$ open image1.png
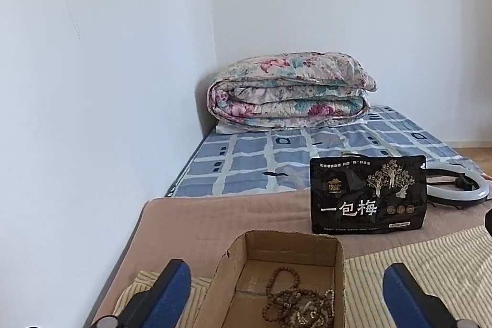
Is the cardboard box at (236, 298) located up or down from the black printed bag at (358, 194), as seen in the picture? down
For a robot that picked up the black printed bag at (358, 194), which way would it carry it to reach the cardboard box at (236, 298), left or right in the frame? left
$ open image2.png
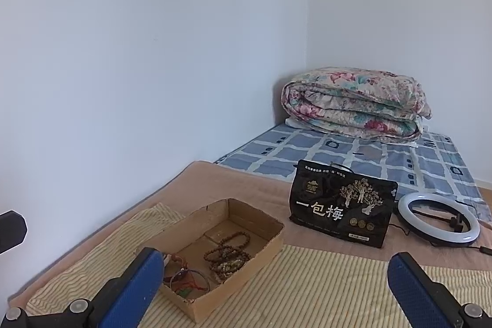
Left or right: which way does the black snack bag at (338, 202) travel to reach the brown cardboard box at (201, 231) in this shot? left
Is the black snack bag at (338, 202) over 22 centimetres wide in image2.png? no
